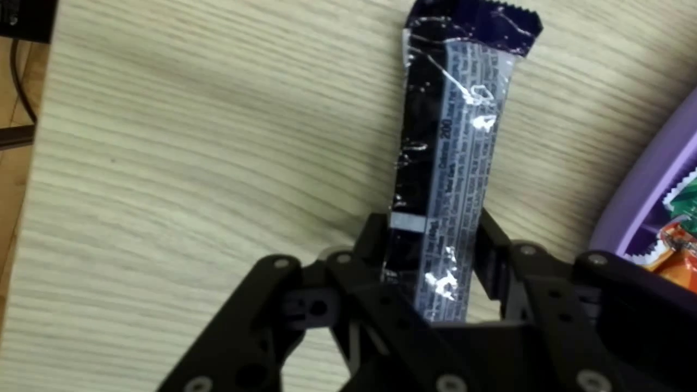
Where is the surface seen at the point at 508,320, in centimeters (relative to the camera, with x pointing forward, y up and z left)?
(10.7, -3.3, -4.2)

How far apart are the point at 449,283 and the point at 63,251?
151mm

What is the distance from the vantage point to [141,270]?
0.164 meters

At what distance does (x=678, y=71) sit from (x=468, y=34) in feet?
0.349

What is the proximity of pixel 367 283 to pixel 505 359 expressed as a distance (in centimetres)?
3.8

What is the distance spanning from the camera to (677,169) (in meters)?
0.163

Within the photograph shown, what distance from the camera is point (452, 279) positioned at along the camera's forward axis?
147 mm

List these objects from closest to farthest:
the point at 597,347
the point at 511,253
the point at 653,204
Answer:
the point at 597,347 → the point at 511,253 → the point at 653,204

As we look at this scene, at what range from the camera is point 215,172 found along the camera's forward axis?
0.157 metres

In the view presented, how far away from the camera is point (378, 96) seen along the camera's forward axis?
156 millimetres

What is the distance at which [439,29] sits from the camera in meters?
0.132

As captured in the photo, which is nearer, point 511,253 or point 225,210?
point 511,253

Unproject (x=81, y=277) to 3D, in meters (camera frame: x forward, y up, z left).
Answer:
(0.162, -0.033, 0.109)

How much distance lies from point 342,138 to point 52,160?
4.30 inches

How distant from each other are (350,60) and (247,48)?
39mm

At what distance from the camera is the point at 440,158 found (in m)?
0.141

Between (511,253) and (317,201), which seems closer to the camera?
(511,253)

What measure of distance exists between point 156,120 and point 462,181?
0.379ft

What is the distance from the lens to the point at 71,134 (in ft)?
0.485

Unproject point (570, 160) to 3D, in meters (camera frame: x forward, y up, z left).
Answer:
(0.174, 0.015, -0.095)

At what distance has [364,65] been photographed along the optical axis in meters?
0.153

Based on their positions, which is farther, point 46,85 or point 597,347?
point 46,85

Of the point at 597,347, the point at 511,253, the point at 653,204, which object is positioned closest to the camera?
the point at 597,347
